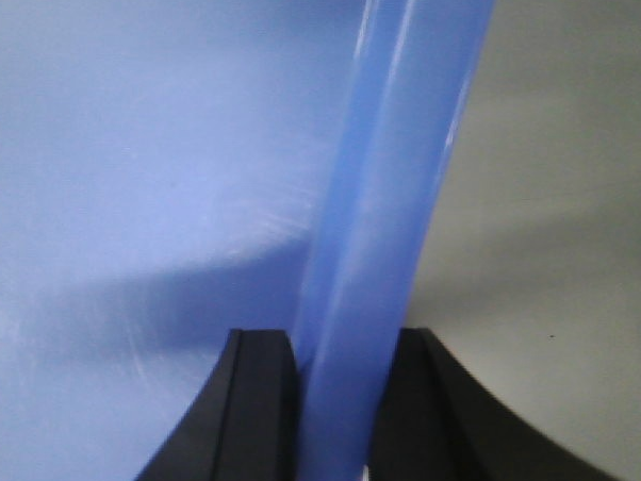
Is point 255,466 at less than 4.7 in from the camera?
Yes
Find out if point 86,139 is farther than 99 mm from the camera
Yes
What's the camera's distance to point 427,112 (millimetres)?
91 mm
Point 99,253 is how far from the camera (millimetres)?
149 mm
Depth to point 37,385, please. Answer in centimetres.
15.3 cm
